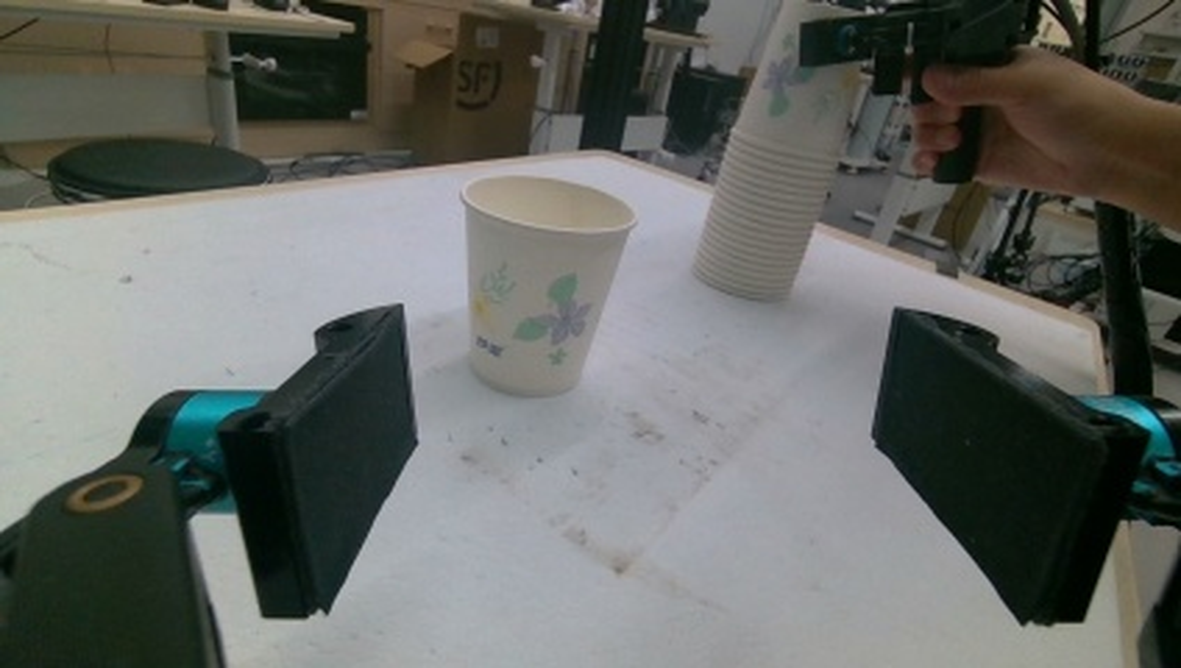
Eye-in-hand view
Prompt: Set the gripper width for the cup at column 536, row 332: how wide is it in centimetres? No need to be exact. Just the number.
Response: 6

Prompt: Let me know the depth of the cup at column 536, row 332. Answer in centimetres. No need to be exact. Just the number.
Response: 25

